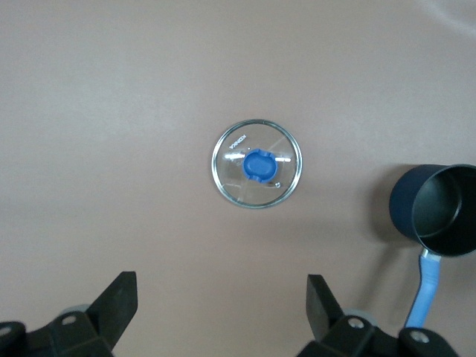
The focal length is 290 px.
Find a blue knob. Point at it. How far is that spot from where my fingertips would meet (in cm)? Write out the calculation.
Where the fingertips would meet: at (222, 290), depth ≈ 16.4 cm
Blue knob: at (260, 166), depth ≈ 50.6 cm
Forward = object depth - fingertip depth = 50.6 - 16.4 = 34.2 cm
Right of the fingertips ≈ 4.6 cm
Down from the fingertips ≈ -8.8 cm
Total distance = sqrt(forward^2 + right^2 + down^2) = sqrt(34.2^2 + 4.6^2 + (-8.8)^2) = 35.6 cm
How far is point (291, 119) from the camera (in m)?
0.552
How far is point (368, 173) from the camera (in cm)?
57.4
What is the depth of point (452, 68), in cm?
55.9
